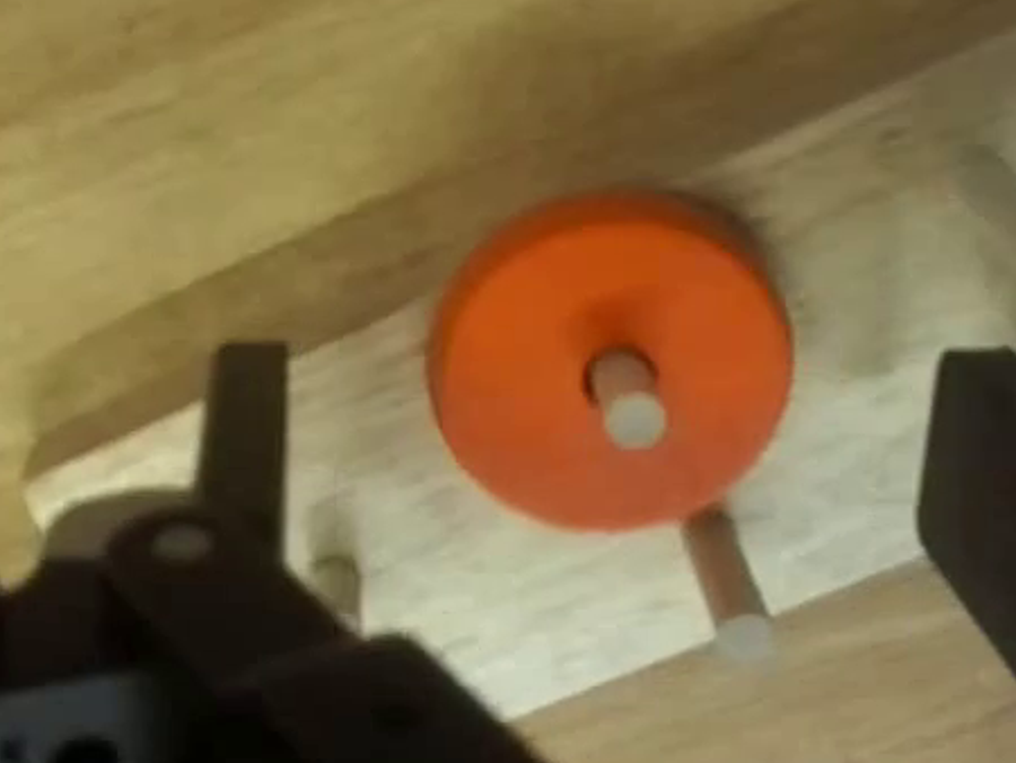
How wide must the gripper open to fit around the orange disc located at 545,436?
Options: 2.2 centimeters | 3.8 centimeters
3.8 centimeters
Estimate how far from the lens the wooden rack located at 524,630 is.
Options: 54.6 centimeters | 19.4 centimeters | 91.5 centimeters | 32.5 centimeters
19.4 centimeters
the depth at the orange disc located at 545,436?
Options: 5.7 centimeters | 10.0 centimeters | 3.2 centimeters | 17.6 centimeters
17.6 centimeters
